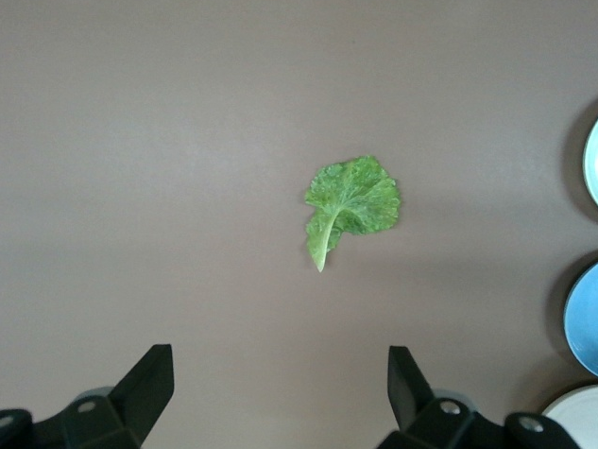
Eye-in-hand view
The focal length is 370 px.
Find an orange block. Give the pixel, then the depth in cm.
Can't see any orange block
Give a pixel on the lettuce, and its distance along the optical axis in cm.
(352, 199), 51.2 centimeters
